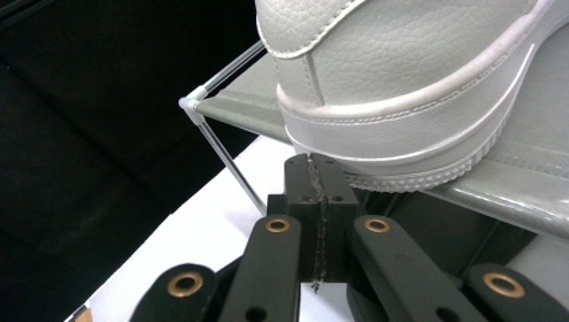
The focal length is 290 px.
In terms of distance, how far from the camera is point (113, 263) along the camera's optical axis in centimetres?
117.1

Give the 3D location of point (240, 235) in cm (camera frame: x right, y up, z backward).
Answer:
(-5.7, -9.9, -38.8)

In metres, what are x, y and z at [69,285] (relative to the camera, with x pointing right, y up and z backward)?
(-0.803, -0.466, -1.081)

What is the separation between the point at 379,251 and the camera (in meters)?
0.063

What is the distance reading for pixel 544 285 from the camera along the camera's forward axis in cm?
21.9

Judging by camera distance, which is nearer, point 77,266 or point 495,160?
point 495,160

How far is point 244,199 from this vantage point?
437 mm

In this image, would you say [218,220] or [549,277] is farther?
[218,220]

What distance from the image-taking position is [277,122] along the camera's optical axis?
0.183 metres

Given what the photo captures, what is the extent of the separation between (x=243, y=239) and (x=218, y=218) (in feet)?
0.231

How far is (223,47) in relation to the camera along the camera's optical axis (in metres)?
1.172

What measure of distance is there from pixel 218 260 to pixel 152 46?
0.915 metres

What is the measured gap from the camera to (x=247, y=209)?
417 mm

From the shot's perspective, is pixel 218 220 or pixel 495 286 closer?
pixel 495 286

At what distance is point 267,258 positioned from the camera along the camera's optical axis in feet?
0.201

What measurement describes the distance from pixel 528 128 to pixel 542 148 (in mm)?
14

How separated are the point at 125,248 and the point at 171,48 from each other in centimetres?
81.8
